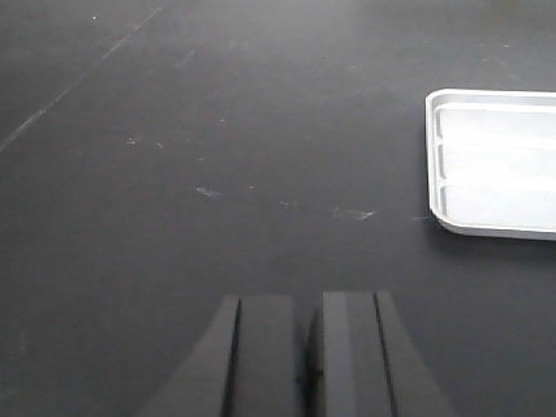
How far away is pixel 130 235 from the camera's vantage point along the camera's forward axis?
1.205 feet

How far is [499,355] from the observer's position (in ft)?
0.94

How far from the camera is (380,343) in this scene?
0.10m

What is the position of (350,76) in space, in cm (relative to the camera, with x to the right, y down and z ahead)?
(5.8, -10.6, 50.8)

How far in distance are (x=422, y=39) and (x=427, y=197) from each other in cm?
23.2

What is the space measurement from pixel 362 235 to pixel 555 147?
151mm

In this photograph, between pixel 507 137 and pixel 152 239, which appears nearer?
pixel 152 239

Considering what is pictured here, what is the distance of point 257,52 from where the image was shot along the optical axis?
555 millimetres

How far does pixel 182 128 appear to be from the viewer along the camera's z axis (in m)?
0.46

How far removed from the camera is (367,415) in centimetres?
8.5

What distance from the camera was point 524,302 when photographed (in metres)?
0.31

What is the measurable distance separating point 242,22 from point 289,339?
1.796 ft

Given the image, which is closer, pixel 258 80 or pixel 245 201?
pixel 245 201

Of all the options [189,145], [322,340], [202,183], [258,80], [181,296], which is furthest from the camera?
[258,80]

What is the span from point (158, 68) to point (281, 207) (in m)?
0.22

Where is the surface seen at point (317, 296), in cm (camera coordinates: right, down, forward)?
(2.0, 4.4, 32.2)

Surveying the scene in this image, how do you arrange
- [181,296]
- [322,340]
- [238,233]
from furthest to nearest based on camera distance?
1. [238,233]
2. [181,296]
3. [322,340]

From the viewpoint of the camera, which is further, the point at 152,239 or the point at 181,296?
the point at 152,239

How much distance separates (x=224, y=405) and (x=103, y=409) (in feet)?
0.70

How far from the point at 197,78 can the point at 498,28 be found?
276mm

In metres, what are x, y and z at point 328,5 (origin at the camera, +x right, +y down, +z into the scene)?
(0.051, -0.204, 0.635)

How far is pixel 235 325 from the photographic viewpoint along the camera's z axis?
10.6cm

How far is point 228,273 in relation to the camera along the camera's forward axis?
1.111 ft
